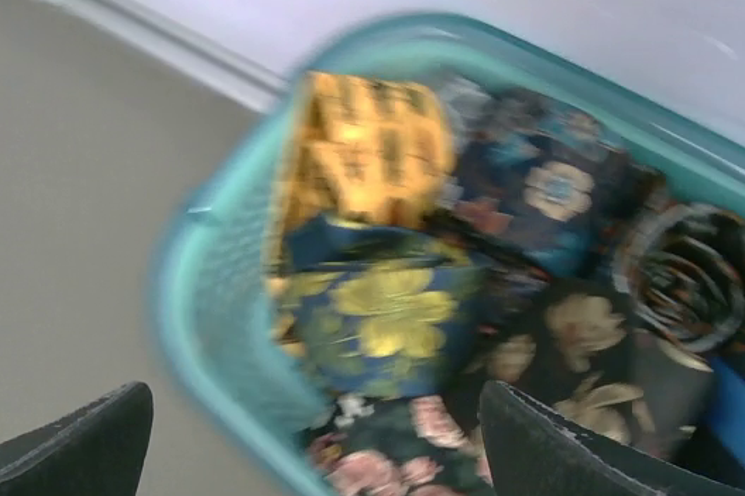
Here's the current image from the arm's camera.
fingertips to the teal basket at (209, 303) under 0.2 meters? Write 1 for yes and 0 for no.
1
